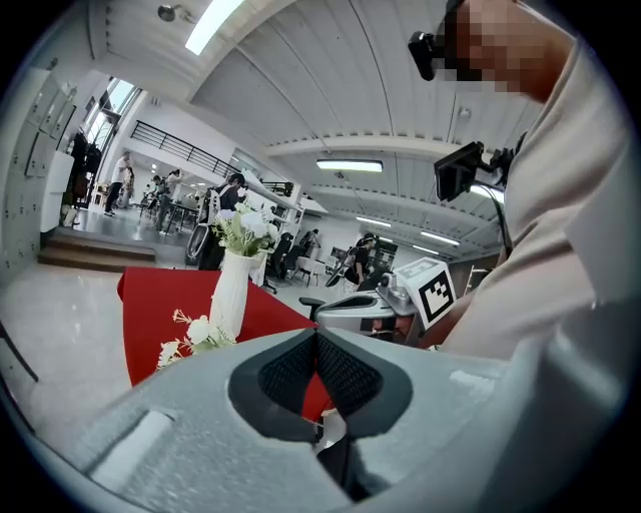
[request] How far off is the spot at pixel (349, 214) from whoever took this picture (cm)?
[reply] Somewhere near 509.2 centimetres.
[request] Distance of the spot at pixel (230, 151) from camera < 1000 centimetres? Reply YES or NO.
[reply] YES
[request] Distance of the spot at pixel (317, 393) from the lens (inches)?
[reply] 12.2 inches.
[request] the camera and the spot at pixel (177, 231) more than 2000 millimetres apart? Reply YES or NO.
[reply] YES
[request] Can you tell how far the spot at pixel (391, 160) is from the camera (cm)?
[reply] Maybe 225.5 centimetres.
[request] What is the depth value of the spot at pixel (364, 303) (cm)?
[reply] 23.0 centimetres from the camera.
